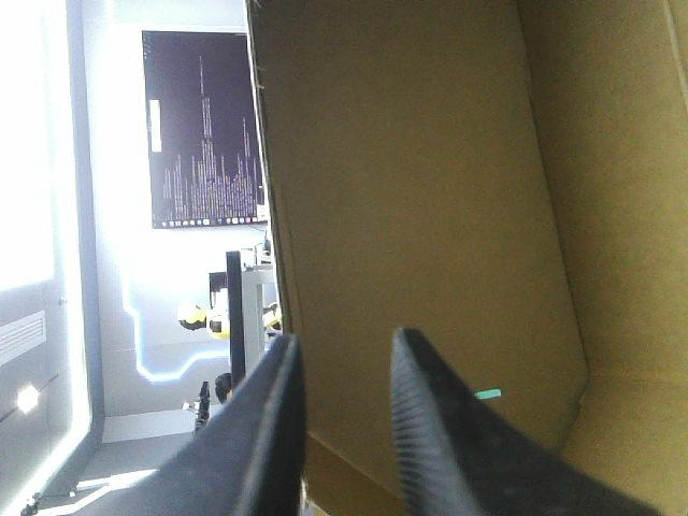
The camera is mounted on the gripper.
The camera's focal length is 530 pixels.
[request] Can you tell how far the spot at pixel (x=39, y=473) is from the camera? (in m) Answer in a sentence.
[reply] The photo places the spot at pixel (x=39, y=473) at a depth of 4.09 metres.
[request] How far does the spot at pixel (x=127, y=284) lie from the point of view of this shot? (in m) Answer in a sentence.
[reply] Along the camera's viewing axis, the spot at pixel (x=127, y=284) is 4.72 metres out.
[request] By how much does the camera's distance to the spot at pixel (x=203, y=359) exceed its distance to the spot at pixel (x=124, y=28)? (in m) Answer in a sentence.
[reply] Depth-wise, the spot at pixel (x=203, y=359) exceeds the spot at pixel (x=124, y=28) by 0.76 metres.
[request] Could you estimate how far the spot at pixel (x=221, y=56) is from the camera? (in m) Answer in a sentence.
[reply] From the lens, the spot at pixel (x=221, y=56) is about 4.48 metres away.
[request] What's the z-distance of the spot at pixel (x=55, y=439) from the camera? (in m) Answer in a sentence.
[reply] From the lens, the spot at pixel (x=55, y=439) is about 4.33 metres away.
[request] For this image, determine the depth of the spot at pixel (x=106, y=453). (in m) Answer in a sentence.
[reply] The camera is separated from the spot at pixel (x=106, y=453) by 4.67 metres.
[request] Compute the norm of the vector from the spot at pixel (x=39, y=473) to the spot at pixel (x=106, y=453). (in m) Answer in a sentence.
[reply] In the real scene, the spot at pixel (x=39, y=473) and the spot at pixel (x=106, y=453) are separated by 0.65 metres, point to point.
